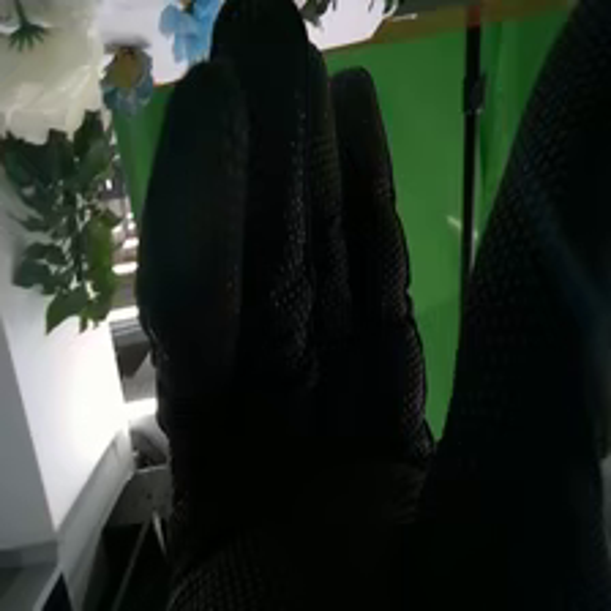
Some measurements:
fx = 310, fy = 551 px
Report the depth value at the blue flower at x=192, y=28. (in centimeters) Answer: 20.7 centimeters
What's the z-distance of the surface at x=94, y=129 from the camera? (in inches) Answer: 103.7 inches
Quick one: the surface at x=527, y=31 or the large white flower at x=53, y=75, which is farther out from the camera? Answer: The surface at x=527, y=31
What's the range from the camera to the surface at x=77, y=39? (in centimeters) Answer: 19.5 centimeters
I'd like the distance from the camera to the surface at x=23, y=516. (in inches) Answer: 105.8 inches
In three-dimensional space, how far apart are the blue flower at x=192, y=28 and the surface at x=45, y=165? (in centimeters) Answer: 316.9 centimeters
